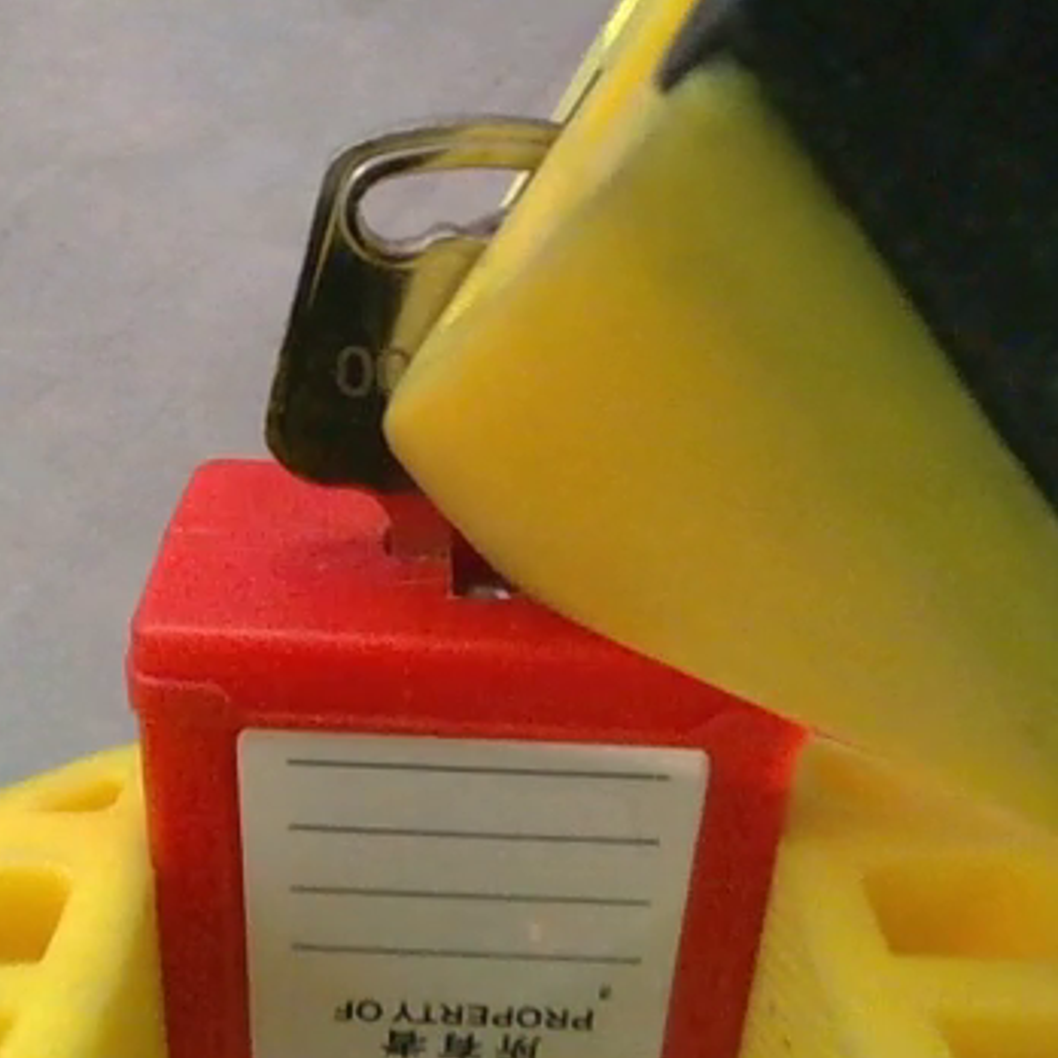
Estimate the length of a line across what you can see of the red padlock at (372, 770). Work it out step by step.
Actual size ≈ 3.6 cm
Endpoints: (144, 770), (791, 770)
Apparent size = 791 − 144 = 647 px
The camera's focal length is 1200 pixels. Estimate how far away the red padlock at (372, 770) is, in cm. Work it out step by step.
Depth = focal length × actual size ÷ apparent size = 1200 × 3.6 ÷ 647 = 6.7 cm
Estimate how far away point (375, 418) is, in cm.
6.9
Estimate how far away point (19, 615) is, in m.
0.28
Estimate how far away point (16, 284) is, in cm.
34.7
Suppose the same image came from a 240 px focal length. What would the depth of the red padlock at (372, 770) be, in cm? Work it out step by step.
Depth = focal length × actual size ÷ apparent size = 240 × 3.6 ÷ 647 = 1.3 cm
